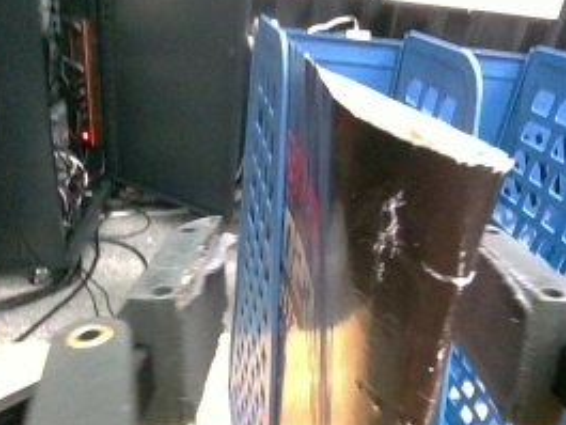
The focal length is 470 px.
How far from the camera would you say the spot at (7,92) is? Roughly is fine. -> Estimated at 116 cm.
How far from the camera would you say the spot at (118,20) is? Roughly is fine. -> Estimated at 161 cm.
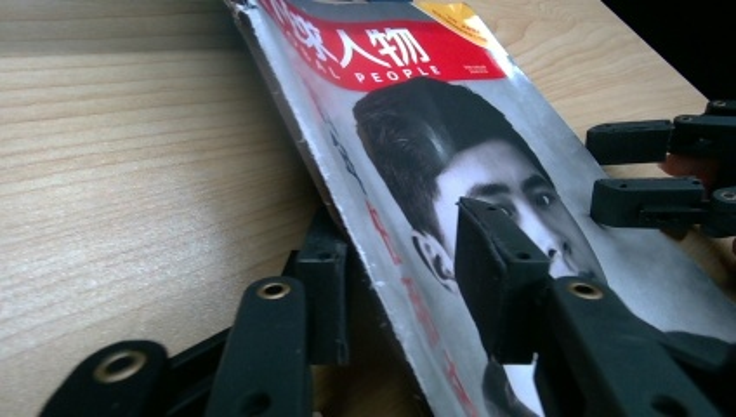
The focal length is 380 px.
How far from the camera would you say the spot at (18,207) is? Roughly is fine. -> Estimated at 10 cm.
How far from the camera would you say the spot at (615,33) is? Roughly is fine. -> Estimated at 41 cm.
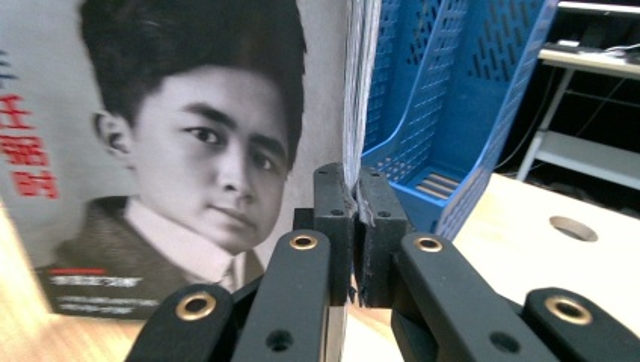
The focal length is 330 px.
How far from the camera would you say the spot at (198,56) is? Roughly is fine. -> Estimated at 12 cm.
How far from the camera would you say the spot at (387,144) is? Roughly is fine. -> Estimated at 31 cm.
